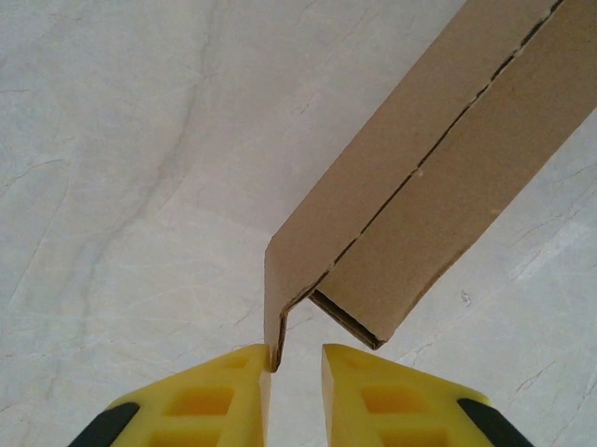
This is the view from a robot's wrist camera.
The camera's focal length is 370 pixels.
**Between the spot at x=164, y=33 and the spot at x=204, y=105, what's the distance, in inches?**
2.2 in

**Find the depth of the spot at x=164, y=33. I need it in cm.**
24.8 cm

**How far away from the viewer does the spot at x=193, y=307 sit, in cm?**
26.1 cm

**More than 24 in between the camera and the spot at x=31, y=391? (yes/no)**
no

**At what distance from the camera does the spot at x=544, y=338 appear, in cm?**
24.3 cm

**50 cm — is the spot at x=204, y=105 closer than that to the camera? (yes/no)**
yes

